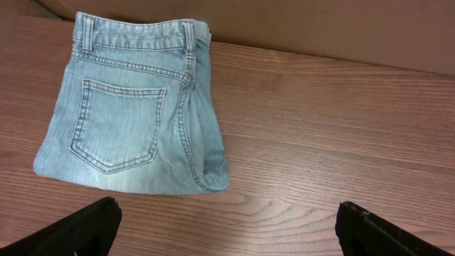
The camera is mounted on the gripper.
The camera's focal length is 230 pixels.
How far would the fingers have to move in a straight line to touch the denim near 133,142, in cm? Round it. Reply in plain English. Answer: The denim near 133,142 is located 27cm from the end effector's fingertips.
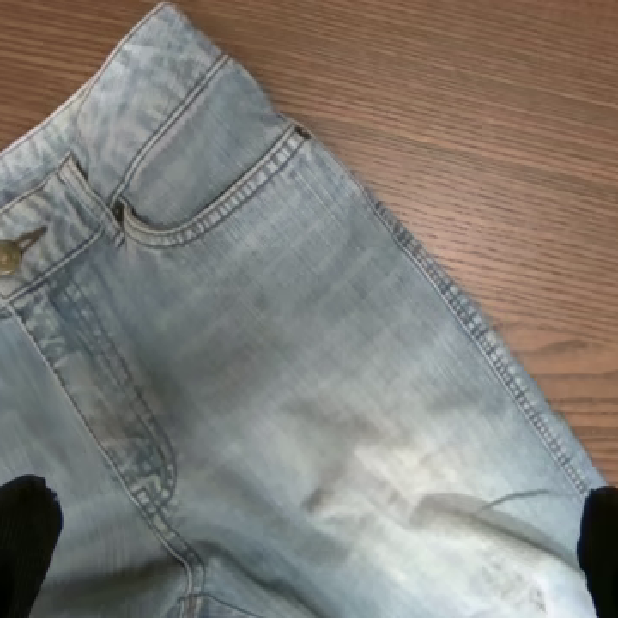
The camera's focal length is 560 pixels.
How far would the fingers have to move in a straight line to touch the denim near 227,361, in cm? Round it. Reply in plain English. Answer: The denim near 227,361 is located 23cm from the end effector's fingertips.
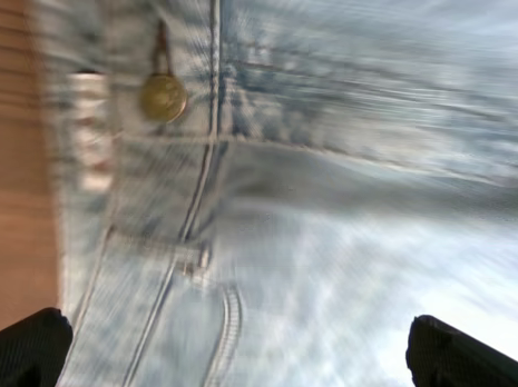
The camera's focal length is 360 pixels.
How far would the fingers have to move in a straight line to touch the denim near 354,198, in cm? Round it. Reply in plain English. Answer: The denim near 354,198 is located 10cm from the end effector's fingertips.
